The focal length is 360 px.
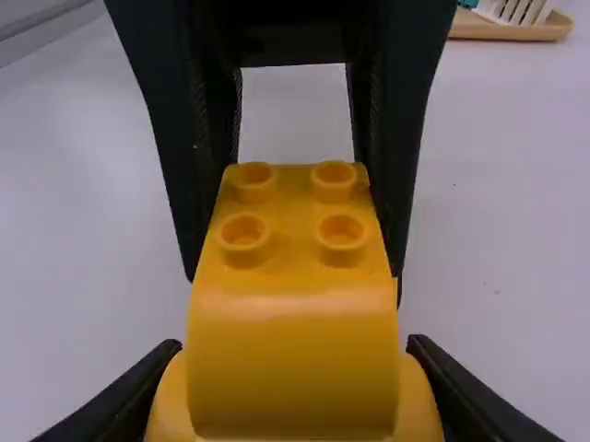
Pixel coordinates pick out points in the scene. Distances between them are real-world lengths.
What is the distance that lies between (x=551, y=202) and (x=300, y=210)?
0.508 ft

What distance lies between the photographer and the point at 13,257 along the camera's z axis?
142mm

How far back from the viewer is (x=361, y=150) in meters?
0.095

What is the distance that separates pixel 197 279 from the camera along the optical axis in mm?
61

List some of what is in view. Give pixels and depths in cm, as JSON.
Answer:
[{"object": "studded block", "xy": [292, 298], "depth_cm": 5.9}]

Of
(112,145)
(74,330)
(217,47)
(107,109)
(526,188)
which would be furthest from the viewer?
(107,109)

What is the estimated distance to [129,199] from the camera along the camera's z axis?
0.169m

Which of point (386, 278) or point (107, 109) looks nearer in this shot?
point (386, 278)

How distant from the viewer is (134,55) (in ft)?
0.208

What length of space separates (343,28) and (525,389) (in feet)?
0.394

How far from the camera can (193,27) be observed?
0.066 metres

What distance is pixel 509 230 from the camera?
0.507 ft

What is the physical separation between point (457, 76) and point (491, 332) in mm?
235

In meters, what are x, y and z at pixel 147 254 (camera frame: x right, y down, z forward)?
(-0.059, 0.012, 0.144)

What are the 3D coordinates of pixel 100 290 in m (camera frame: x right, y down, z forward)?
(-0.071, 0.024, 0.130)

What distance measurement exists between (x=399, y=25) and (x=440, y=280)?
0.098 m

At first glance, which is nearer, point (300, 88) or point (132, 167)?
point (132, 167)

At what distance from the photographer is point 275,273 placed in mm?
62
